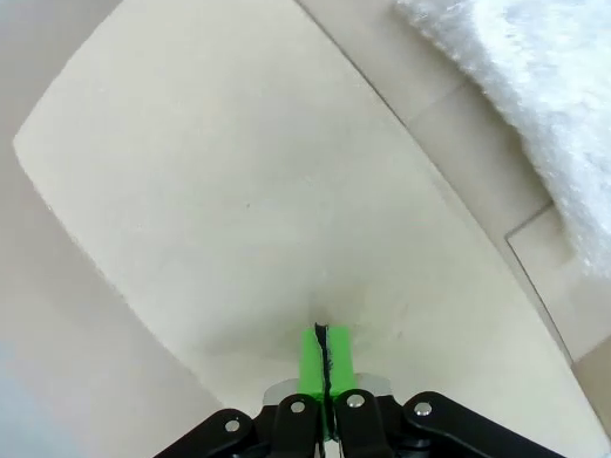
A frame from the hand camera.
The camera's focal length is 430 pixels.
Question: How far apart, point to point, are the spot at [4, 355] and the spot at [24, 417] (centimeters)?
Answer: Close to 198.8 cm.

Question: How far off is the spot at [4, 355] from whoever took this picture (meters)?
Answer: 0.370 m from the camera.

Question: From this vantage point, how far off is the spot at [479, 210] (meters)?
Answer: About 0.247 m from the camera.

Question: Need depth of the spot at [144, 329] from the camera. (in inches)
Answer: Close to 12.5 in.

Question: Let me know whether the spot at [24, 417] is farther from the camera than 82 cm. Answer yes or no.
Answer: Yes.

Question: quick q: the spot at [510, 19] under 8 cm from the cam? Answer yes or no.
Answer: No.

